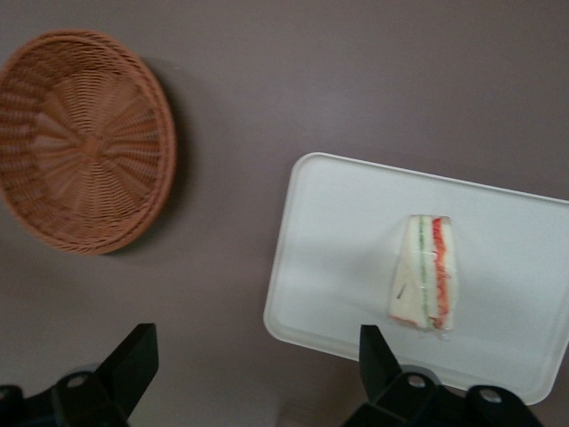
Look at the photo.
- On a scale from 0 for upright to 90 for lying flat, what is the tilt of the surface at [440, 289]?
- ~61°
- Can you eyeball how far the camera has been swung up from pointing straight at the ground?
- ~12°
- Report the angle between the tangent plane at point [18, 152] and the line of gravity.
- ~39°
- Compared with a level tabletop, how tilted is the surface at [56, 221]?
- ~53°
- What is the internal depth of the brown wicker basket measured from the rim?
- ~0.046 m
